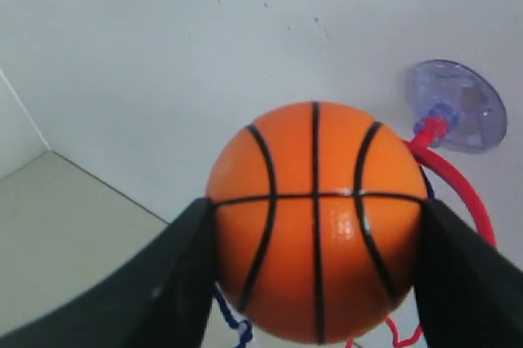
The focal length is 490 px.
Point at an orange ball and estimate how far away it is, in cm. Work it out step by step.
Location: (317, 193)
Endpoints: (290, 339), (333, 103)
Size in the image = √((333 − 290)² + (339 − 103)²) = 240 px
Real size ≈ 5.3 cm
Depth = focal length × real size / size in the image = 490 × 5.3 / 240 = 10.8 cm
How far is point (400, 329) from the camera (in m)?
0.308
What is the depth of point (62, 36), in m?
0.454
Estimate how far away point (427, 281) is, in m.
0.105
